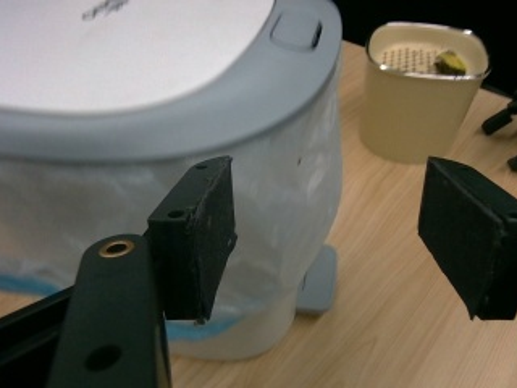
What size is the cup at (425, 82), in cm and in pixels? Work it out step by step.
Physical size ≈ 18.5 cm
Endpoints: (420, 162), (429, 25)
Apparent size = sqrt((429 - 420)^2 + (162 - 25)^2) = 137 px
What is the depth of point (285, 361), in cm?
30.0
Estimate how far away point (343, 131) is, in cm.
51.7
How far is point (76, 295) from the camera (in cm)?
6.1
